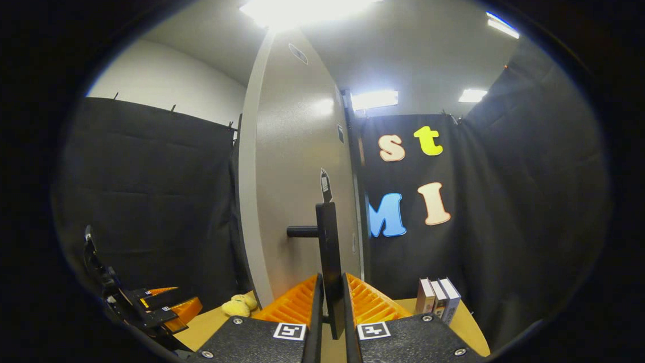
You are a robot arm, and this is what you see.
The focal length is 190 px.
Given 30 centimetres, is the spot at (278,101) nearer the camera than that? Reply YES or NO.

YES.

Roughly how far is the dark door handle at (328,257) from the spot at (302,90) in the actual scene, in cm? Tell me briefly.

Around 21.8 centimetres.

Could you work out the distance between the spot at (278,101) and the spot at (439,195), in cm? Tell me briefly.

Just about 107.5 centimetres.

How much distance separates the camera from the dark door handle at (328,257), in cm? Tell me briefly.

11.8 centimetres.

